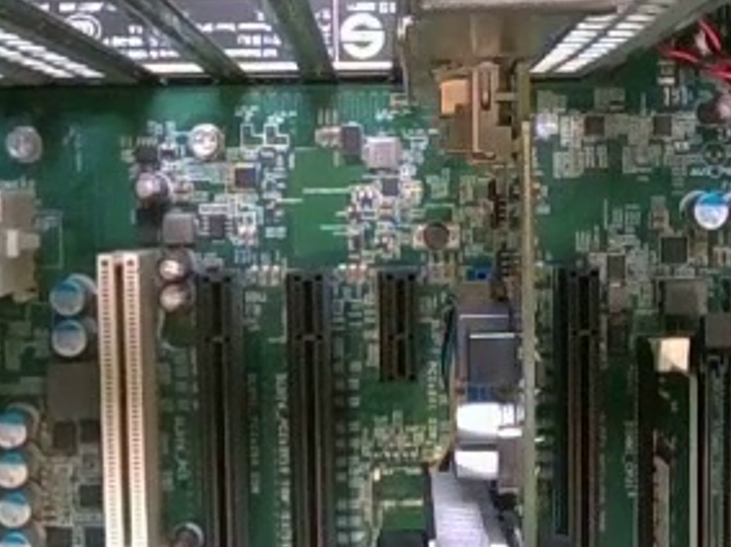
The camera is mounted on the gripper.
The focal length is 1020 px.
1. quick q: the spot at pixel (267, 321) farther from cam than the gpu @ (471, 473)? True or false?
true
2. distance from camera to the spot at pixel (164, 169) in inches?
9.3
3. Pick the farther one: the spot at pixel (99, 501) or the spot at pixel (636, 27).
spot at pixel (99, 501)
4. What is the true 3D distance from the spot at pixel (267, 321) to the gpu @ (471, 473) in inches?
3.8
